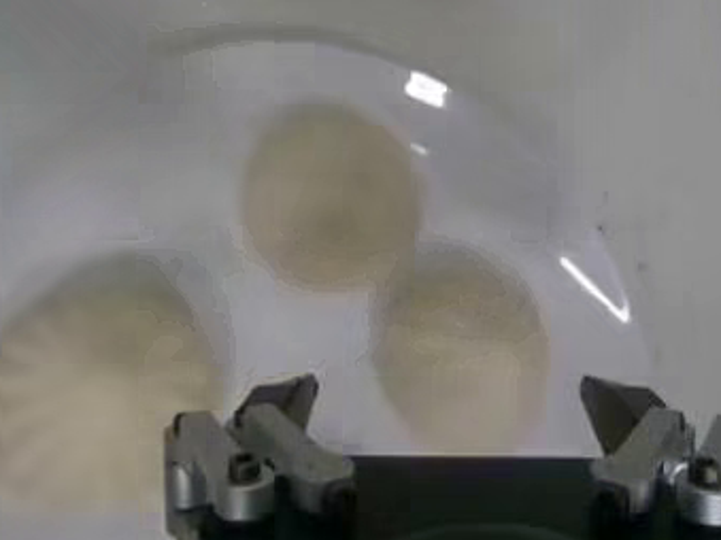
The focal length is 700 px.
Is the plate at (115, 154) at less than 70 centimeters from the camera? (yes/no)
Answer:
Yes
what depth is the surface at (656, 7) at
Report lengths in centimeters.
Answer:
About 38.7 centimeters
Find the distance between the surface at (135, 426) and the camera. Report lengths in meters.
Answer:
About 0.279 meters
